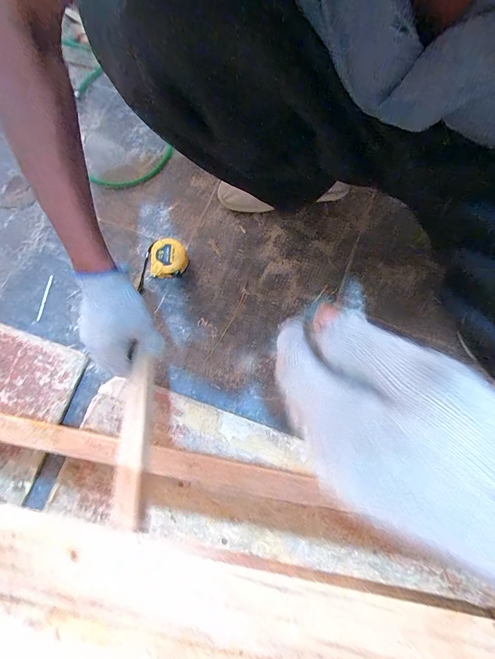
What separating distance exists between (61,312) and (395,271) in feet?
2.047

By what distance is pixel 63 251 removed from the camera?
2.017 ft

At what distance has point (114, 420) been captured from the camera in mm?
516

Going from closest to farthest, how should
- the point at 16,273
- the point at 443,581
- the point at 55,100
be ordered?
the point at 55,100
the point at 443,581
the point at 16,273

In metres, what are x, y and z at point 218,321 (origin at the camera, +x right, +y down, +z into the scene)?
(-0.053, -0.014, 0.568)

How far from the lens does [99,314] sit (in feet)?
1.229

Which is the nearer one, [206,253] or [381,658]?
[381,658]

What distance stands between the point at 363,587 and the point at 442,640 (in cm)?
4.9

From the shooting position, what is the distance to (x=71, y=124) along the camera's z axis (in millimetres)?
327

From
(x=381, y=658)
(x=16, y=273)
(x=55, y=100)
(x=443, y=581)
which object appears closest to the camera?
(x=381, y=658)

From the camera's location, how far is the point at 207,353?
55.5 centimetres

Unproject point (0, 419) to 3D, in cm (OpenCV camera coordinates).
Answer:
(-39.8, 14.5, 50.4)

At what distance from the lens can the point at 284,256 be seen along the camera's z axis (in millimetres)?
595

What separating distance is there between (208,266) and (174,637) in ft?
1.674

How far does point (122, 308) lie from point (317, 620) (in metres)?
0.346

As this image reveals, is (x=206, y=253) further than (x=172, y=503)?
Yes

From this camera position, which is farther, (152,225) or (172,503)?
(152,225)

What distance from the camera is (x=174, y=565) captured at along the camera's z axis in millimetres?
184

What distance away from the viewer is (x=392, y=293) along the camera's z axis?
1.894 feet

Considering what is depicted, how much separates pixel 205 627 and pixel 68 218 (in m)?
0.378

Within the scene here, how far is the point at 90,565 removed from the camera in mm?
182

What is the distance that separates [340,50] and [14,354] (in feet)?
2.037

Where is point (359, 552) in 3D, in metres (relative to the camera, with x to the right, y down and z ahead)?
(0.167, 0.331, 0.464)
